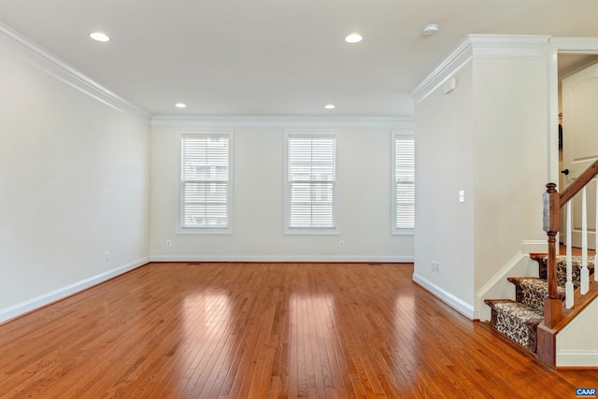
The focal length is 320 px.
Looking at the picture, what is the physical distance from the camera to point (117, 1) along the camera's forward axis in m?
2.65

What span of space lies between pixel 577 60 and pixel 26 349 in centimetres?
628

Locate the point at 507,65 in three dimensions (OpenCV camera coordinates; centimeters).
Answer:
(216, -138, 328)

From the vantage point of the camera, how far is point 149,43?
11.0 feet

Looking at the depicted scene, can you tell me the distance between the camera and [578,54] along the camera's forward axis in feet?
11.3

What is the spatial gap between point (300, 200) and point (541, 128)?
13.4 ft

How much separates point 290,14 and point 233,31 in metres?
0.64

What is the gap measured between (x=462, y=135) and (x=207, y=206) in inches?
187

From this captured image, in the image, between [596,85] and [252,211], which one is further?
[252,211]

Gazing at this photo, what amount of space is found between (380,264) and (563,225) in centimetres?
291

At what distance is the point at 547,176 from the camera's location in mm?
3230

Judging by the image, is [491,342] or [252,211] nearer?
[491,342]

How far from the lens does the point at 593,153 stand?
3.54 metres

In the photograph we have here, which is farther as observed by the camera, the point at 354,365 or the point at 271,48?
the point at 271,48

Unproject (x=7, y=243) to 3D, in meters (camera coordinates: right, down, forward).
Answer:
(-2.94, 0.44, 3.20)

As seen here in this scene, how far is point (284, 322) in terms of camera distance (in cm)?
313

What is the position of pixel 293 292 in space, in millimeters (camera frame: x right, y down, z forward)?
(-69, 1237, 4246)

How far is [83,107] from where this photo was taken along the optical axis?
14.3 feet

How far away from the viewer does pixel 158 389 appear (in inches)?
79.5

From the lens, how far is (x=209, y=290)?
435 centimetres

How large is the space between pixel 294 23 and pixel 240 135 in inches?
143

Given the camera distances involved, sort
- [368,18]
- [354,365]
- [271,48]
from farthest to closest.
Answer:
[271,48] → [368,18] → [354,365]

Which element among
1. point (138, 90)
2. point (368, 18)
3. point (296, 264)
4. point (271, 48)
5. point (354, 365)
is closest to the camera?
point (354, 365)
